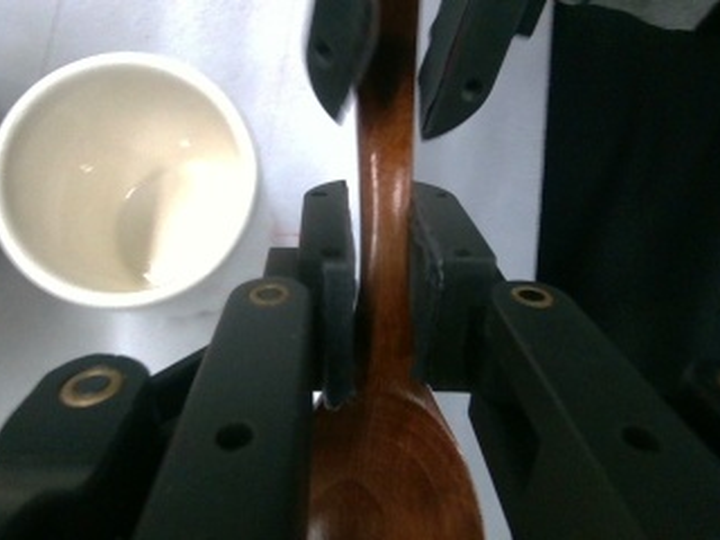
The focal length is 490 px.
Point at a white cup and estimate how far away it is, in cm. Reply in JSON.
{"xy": [122, 176], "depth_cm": 16.4}
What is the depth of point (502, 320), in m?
0.065
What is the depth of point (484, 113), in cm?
19.6
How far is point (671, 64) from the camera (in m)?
0.267
